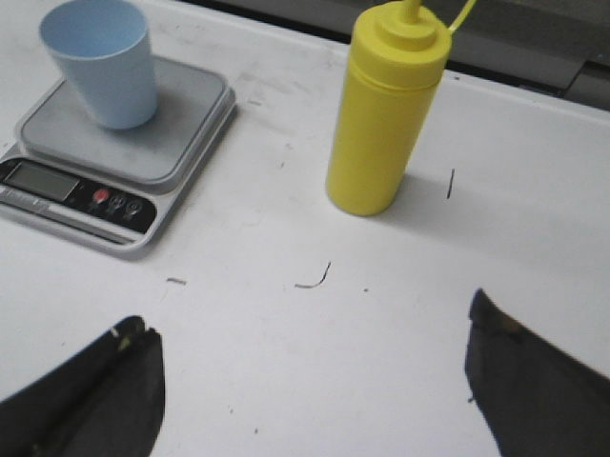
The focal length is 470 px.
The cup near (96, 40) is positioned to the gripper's left.
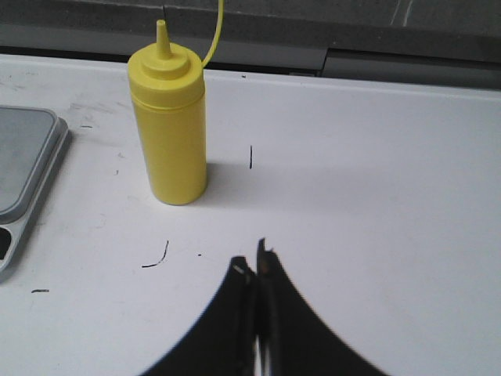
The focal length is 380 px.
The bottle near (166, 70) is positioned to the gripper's left.
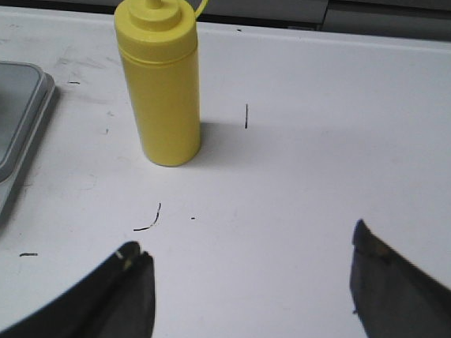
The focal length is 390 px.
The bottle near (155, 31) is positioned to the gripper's left.
